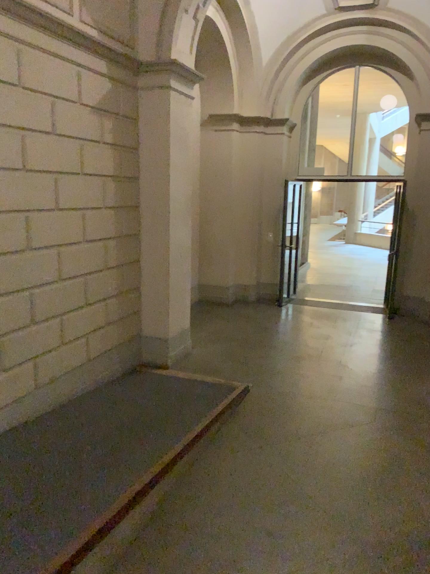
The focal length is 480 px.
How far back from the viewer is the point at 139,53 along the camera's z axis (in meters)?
4.49

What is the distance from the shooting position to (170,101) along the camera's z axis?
478 cm

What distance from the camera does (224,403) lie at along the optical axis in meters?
4.11

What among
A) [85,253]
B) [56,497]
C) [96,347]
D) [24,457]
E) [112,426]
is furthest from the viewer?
[96,347]

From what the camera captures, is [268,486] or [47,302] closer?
[268,486]

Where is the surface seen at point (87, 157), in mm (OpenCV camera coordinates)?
(-1090, -1086, 4039)

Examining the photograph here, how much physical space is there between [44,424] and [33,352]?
1.79 ft

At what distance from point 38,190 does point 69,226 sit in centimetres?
46

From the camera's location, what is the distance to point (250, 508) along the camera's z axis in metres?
2.93

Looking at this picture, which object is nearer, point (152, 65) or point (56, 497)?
point (56, 497)

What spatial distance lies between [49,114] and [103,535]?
9.39 ft

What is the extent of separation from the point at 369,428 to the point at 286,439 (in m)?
0.75

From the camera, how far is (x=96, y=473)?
9.52 feet

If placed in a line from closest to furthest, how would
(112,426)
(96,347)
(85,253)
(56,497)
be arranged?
(56,497) < (112,426) < (85,253) < (96,347)

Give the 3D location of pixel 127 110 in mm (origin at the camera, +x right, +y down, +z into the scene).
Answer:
(-852, -1692, 4602)

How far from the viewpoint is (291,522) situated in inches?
111

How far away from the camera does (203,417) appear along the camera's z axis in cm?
379

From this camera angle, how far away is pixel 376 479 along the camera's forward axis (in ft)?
10.7

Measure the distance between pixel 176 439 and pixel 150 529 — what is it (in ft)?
2.39

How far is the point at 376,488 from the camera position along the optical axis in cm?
316

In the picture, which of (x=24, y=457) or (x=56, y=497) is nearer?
(x=56, y=497)

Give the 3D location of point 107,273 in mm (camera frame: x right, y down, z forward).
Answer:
(-1028, -111, 4520)

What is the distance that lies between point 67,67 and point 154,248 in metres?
1.87
